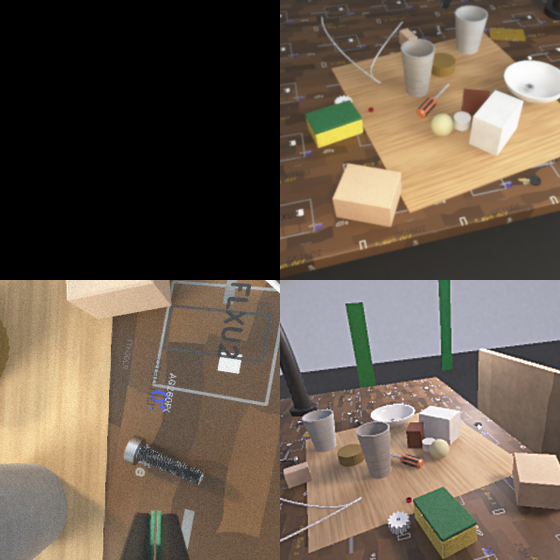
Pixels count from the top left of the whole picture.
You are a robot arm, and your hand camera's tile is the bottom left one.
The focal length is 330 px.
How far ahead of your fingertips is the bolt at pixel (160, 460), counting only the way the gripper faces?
Roughly 5.4 cm
